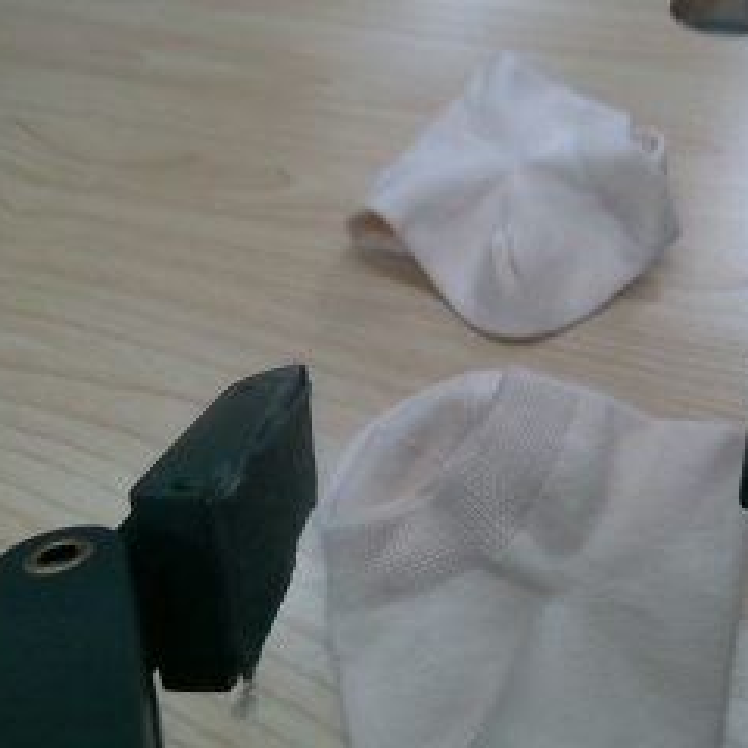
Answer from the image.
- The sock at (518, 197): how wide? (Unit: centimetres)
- 8.3cm
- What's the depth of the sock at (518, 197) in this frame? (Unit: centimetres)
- 20.1cm
